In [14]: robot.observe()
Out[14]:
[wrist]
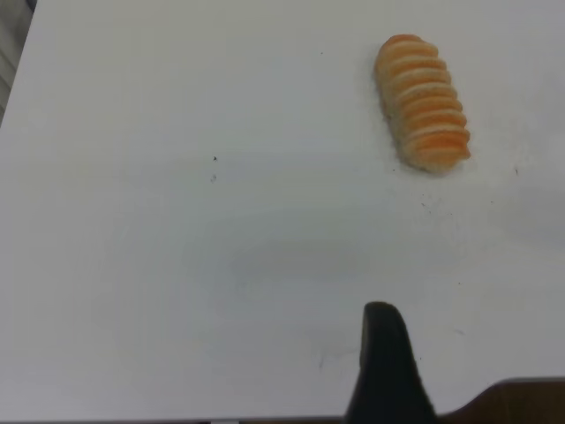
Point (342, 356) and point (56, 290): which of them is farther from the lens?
point (56, 290)

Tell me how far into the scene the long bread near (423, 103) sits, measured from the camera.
47.4 cm or so.

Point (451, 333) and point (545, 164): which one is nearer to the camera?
It looks like point (451, 333) is nearer.

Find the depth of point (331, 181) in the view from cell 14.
Close to 48.9 cm.

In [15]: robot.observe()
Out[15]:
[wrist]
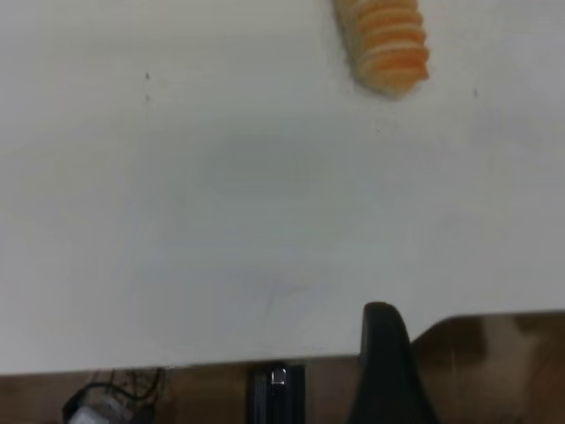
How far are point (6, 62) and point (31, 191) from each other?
Around 11.4 cm.

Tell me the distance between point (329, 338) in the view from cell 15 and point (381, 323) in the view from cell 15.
29.3 cm

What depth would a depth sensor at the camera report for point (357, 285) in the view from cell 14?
44.2 cm or so.

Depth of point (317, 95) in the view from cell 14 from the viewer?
The depth is 53.5 cm.

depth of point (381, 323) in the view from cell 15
11.3 cm.

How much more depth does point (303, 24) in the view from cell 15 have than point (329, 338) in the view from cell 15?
Looks like 6.9 cm.

